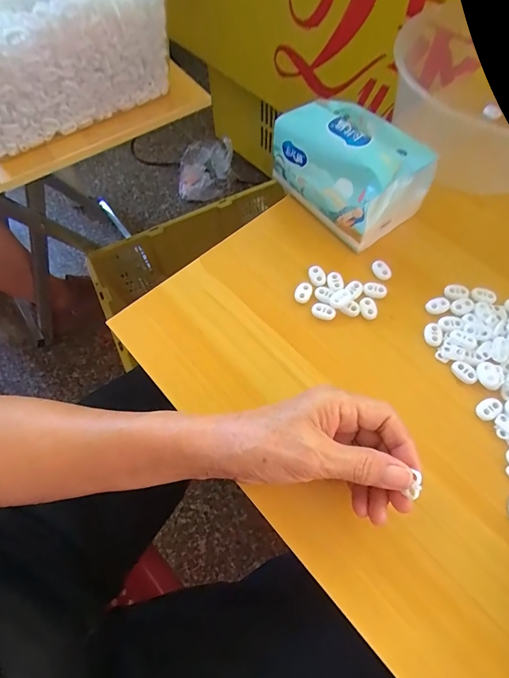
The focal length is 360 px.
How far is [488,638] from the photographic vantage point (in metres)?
0.239

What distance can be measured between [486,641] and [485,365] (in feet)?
0.644

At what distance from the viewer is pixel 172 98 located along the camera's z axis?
50.0 centimetres

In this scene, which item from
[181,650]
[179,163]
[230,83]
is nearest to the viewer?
[181,650]

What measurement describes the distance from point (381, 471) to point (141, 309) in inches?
10.05

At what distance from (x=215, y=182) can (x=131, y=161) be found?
0.319 meters

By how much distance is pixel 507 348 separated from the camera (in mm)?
314

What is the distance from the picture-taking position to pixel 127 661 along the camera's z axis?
1.057 ft

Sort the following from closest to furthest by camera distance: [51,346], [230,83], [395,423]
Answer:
1. [395,423]
2. [51,346]
3. [230,83]

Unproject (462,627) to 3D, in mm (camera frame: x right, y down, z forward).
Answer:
(139, 193, 241)

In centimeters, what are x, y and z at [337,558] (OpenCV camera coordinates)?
(6.1, 16.2, 26.5)

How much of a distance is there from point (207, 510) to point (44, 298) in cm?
60.5

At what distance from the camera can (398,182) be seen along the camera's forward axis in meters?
0.326

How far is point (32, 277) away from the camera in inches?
31.14

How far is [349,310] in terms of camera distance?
1.122 feet

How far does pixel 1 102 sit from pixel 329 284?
398mm

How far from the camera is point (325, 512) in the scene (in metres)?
0.273

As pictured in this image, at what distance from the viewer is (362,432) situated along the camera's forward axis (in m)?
0.257

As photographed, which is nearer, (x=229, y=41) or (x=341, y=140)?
(x=341, y=140)

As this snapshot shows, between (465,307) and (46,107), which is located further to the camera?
(46,107)

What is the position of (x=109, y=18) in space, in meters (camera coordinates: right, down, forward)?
(-0.160, -0.354, 0.398)

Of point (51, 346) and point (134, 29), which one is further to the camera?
point (51, 346)

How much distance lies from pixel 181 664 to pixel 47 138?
58.7 centimetres
